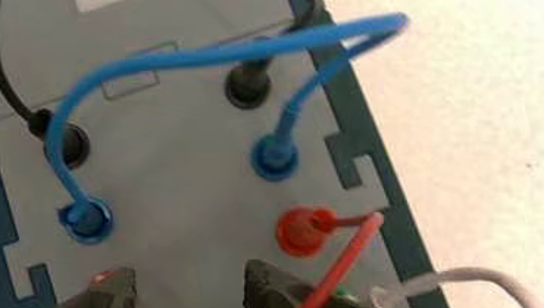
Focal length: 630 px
1. What's the depth of pixel (309,268) in this frame? (in centimetres)
18.3cm.
2. Is pixel (235,280) nearer the camera than pixel (463,245), or is it the reverse?
Pixel (235,280).
3. Find the distance between pixel (219,217) and the camera. (in centimetres)
18.2cm.
4. depth of pixel (33,177)
(in centimetres)
17.8cm.
5. Which lies at the greater depth: pixel (235,145) or pixel (435,159)?
Pixel (435,159).
6. In three-dimensional space, how far apart are pixel (463,245) and pixel (219,217)? (in centimetres)
13.5cm.
